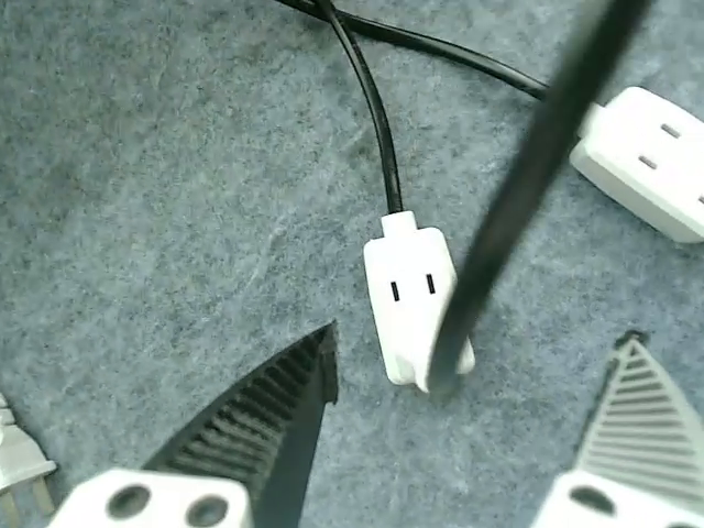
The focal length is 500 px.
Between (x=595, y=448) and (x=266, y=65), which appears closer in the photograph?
(x=595, y=448)

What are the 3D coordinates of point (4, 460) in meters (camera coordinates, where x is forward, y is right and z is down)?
(0.185, -0.130, 0.074)

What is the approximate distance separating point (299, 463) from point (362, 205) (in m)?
0.11

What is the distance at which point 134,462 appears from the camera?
19.6cm

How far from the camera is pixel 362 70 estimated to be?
0.18 metres

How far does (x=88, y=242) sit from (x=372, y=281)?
0.390 ft

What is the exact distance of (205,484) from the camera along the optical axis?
2.97 inches

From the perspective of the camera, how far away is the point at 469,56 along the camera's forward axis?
7.08 inches

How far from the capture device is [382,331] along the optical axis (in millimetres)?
167

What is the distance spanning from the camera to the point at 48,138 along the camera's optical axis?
0.673 feet

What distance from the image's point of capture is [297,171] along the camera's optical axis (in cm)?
19.1

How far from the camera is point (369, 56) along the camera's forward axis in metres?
0.19

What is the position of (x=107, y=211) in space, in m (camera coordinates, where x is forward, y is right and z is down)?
(0.200, -0.098, -0.021)

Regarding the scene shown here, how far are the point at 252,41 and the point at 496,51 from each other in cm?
9.3

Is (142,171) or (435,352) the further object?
(142,171)

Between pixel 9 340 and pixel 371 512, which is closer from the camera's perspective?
pixel 371 512

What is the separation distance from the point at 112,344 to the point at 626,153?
0.20 meters

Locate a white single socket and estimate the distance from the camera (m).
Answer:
[414, 298], 0.163 m
